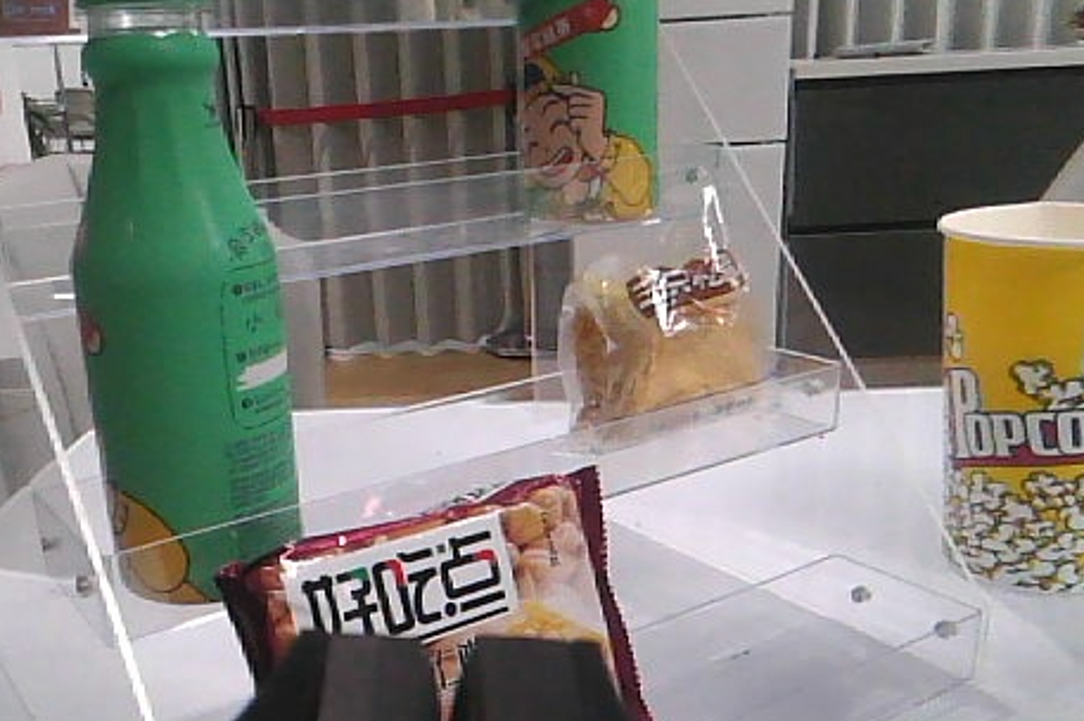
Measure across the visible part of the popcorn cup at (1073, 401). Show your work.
Real size ≈ 19.5 cm
Edge pixels: (1073, 202), (1073, 591)
Apparent size = 591 - 202 = 389 px
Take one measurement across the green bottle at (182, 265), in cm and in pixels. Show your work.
Real size ≈ 6.2 cm
Edge pixels: (74, 281), (274, 252)
Apparent size = √((274 - 74)² + (281 - 252)²) = 202 px
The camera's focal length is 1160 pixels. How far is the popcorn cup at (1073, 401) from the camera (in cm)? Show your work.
Distance = focal length × real size / apparent size = 1160 × 19.5 / 389 = 58.1 cm
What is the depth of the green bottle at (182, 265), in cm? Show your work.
Distance = focal length × real size / apparent size = 1160 × 6.2 / 202 = 35.6 cm
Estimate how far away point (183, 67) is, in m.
0.344
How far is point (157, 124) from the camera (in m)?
0.349
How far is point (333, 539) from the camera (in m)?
0.364
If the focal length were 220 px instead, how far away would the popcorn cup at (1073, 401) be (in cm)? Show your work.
Distance = focal length × real size / apparent size = 220 × 19.5 / 389 = 11.0 cm
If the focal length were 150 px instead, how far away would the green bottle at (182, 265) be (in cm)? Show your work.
Distance = focal length × real size / apparent size = 150 × 6.2 / 202 = 4.6 cm
